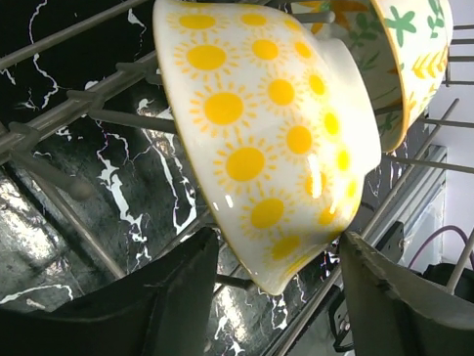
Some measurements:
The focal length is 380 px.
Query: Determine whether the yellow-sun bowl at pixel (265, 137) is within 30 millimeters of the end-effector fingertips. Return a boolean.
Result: False
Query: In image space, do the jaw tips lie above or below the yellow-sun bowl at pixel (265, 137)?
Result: Below
